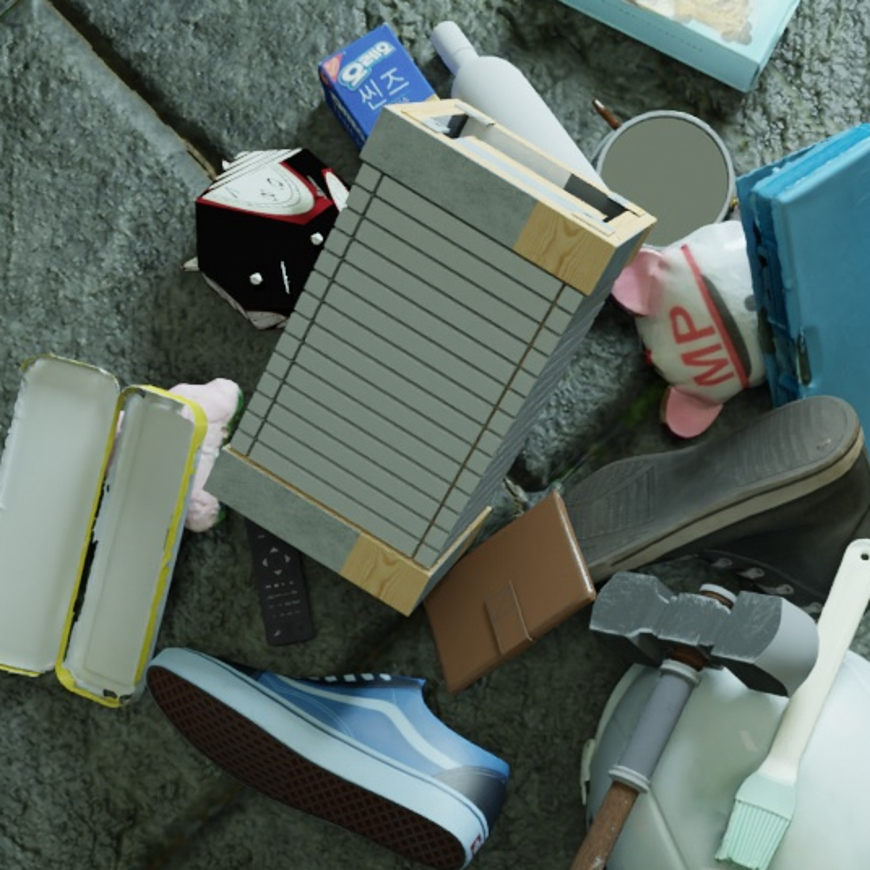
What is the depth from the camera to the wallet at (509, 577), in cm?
94.4
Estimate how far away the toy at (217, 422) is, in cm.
97.5
